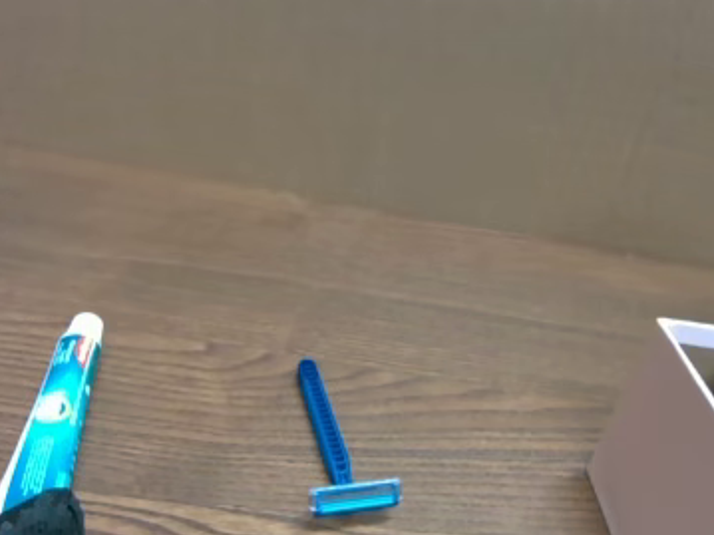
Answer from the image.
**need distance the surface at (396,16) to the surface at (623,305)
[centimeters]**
30.5

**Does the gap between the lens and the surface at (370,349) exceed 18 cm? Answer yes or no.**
yes

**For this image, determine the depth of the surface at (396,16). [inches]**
21.3

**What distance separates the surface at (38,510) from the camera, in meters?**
0.087

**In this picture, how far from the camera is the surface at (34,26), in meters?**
0.568

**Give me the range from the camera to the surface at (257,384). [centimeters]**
37.7

